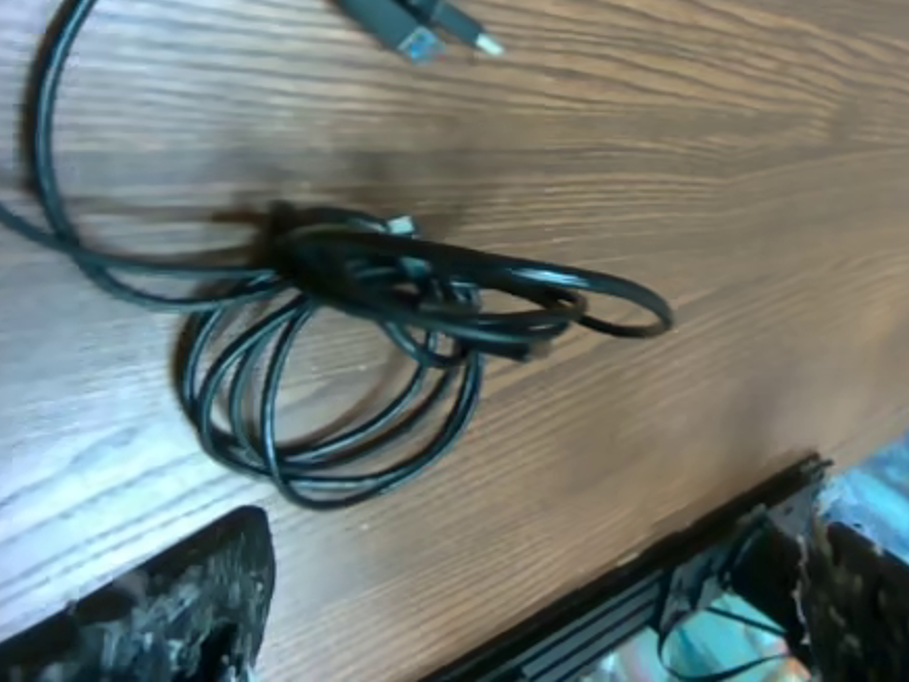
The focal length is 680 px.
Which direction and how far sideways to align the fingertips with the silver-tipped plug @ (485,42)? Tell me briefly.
Just about 2 centimeters to the left.
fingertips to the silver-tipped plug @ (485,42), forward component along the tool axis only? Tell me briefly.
Roughly 20 centimeters ahead of the tips.
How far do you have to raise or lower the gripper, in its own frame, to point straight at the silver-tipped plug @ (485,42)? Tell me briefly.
About 5 centimeters up.
